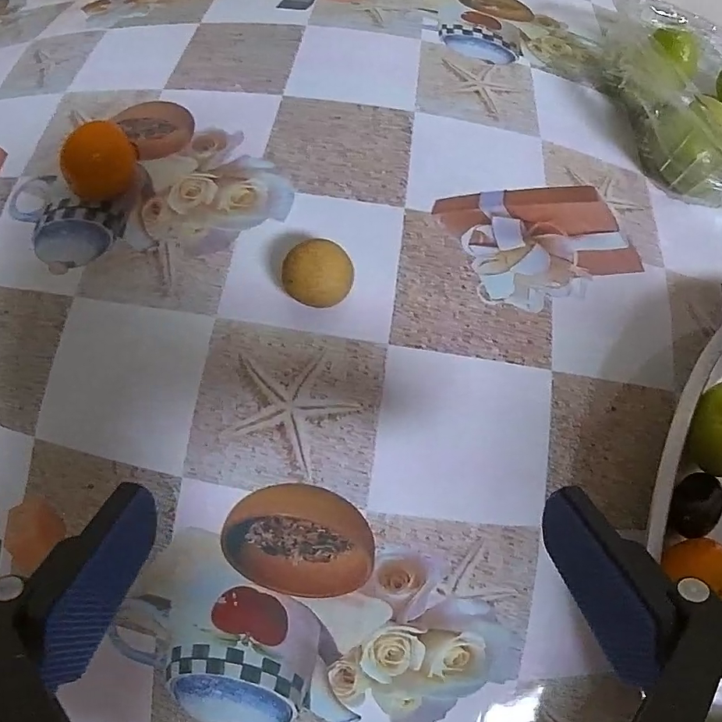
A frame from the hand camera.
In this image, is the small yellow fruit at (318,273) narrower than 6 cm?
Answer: yes
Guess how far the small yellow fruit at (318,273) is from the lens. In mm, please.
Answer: 165 mm
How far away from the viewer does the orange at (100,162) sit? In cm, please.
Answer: 16.9 cm
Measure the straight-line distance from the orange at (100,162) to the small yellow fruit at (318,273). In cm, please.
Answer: 10.5 cm
